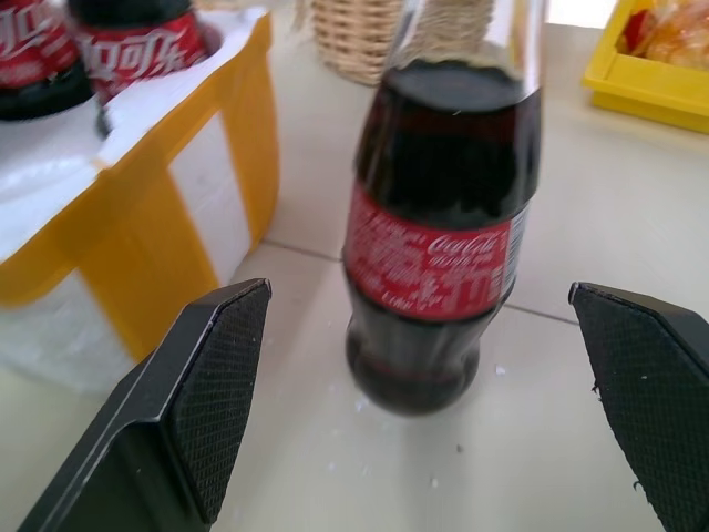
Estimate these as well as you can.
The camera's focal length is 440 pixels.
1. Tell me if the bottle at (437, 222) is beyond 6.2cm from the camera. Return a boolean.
true
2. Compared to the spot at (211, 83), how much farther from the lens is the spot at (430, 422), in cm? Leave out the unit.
3.0
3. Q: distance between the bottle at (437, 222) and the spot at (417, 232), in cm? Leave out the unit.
0.6
